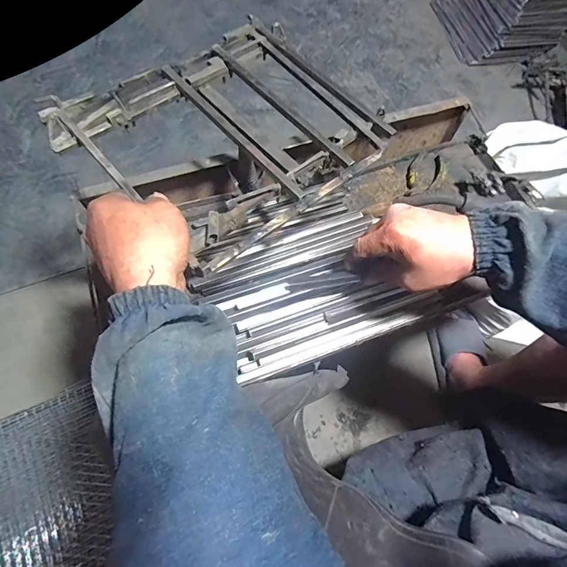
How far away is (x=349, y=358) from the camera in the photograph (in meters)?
0.841

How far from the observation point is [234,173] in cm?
51.2

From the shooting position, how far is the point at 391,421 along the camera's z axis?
2.598ft

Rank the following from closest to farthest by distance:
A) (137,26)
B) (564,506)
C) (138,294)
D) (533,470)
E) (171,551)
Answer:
1. (171,551)
2. (138,294)
3. (564,506)
4. (533,470)
5. (137,26)

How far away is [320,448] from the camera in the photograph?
76.5 centimetres

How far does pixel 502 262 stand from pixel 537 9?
4.313ft

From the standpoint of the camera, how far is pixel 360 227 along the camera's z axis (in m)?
0.506

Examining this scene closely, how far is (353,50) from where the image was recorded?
128.3cm

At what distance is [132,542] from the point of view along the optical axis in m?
0.195

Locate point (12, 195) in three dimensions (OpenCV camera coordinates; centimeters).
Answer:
(-72.1, -23.5, 97.5)

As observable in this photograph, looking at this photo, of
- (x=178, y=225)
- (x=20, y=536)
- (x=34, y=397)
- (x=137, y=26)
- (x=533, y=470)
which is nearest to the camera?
(x=178, y=225)

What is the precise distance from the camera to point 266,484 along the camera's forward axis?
23.3cm

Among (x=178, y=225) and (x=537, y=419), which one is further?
(x=537, y=419)

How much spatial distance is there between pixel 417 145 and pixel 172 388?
63.4 centimetres

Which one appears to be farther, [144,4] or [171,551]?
[144,4]

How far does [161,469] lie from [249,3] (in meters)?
1.623

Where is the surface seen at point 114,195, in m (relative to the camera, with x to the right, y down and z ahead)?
(-0.142, -0.074, 0.308)

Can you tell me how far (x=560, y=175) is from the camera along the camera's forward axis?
2.594 ft

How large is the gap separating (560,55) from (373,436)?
56.67 inches

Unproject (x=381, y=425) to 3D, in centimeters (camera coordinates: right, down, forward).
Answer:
(21.2, 30.6, 79.0)

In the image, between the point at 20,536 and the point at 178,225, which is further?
the point at 20,536

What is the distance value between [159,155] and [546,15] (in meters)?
1.284

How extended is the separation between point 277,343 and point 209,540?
9.80 inches
